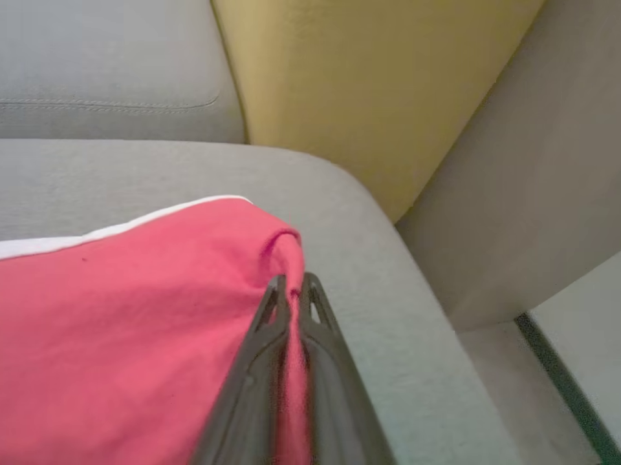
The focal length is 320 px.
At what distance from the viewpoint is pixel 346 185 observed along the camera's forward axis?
333mm

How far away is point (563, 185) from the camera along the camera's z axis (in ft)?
1.327

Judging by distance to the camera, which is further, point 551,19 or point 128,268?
point 551,19

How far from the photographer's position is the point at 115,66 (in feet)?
1.332

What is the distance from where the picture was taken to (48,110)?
34.9cm

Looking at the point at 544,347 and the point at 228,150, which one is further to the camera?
the point at 544,347

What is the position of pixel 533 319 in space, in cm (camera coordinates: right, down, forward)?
(47.0, 18.3, 67.9)

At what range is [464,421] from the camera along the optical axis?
18.4 centimetres

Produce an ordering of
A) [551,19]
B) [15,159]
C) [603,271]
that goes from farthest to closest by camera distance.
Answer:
[603,271] → [551,19] → [15,159]

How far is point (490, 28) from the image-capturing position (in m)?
0.381

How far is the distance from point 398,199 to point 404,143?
0.372 feet

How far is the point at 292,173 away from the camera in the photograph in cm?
31.5

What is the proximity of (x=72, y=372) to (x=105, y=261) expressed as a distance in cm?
5.9

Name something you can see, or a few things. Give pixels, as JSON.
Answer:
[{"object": "white band", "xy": [37, 245]}]

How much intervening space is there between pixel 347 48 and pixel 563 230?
347mm

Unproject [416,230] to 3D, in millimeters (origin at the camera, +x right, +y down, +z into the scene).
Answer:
(202, -2, 629)

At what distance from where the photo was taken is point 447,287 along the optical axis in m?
0.572

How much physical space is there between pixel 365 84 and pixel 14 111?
0.401 metres
